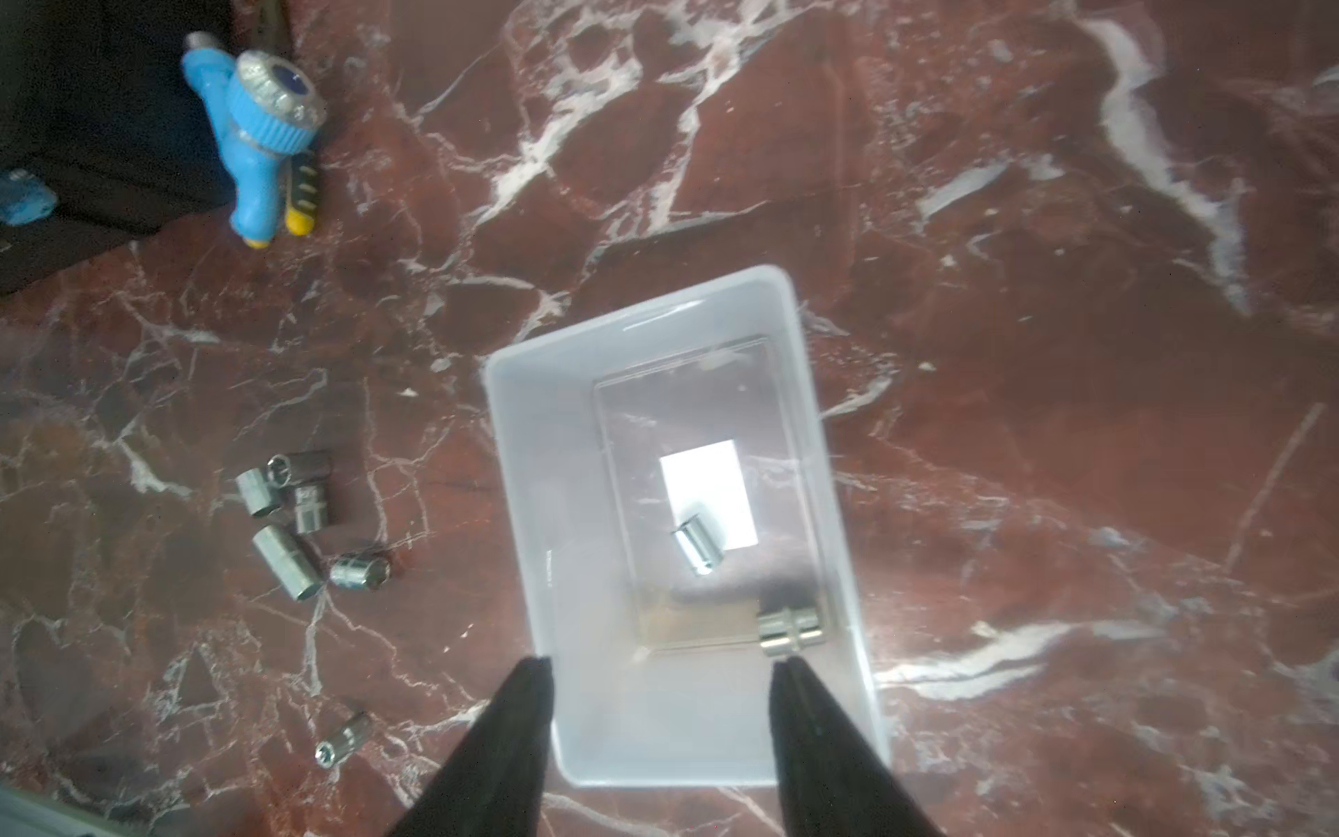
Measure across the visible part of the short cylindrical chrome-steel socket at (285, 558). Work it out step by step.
Actual size: about 5.0 cm
Endpoints: (264, 528), (311, 595)
Size in pixels = sqrt((311 - 264)^2 + (595 - 528)^2) = 82 px
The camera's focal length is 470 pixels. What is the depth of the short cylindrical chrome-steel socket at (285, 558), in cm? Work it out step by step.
Distance = focal length * actual size / size in pixels = 470 * 5.0 / 82 = 28.7 cm
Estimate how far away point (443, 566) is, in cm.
26.7
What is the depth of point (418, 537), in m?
0.27
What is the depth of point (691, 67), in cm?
22.0
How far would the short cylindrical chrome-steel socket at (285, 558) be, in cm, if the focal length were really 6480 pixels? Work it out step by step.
Distance = focal length * actual size / size in pixels = 6480 * 5.0 / 82 = 395.1 cm
